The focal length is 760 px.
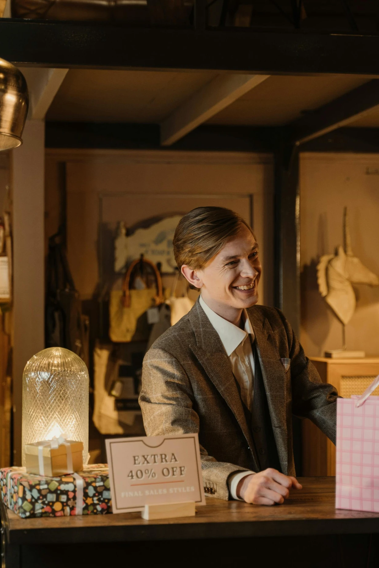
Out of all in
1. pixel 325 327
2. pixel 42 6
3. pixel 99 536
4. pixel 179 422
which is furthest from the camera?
pixel 325 327

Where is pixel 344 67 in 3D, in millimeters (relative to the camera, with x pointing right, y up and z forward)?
(656, 912, 3236)

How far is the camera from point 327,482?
6.98 feet

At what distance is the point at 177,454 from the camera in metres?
1.70

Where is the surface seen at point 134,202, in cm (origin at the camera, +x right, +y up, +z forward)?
(-38, 55, 521)

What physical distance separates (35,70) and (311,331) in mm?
2561

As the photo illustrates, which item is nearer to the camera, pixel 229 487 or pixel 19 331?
pixel 229 487

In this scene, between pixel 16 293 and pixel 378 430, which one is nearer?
pixel 378 430

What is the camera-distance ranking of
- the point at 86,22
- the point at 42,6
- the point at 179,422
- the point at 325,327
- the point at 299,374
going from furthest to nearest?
the point at 325,327 → the point at 42,6 → the point at 86,22 → the point at 299,374 → the point at 179,422

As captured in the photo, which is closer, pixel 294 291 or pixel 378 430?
pixel 378 430

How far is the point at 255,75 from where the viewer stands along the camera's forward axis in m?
3.56

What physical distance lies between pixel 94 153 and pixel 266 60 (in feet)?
7.30

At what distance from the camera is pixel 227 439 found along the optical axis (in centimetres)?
213

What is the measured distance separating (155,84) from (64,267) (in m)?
1.37

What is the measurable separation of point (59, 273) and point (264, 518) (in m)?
3.47

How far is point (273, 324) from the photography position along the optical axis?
2.39 meters

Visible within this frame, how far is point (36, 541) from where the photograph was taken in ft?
5.23

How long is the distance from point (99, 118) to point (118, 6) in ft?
4.33

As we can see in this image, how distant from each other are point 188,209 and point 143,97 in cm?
98

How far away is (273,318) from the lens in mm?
2426

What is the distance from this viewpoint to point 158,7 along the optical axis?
329 cm

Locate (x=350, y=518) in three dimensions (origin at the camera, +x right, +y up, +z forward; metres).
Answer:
(0.35, -0.52, 1.67)

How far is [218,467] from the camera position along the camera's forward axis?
190 centimetres
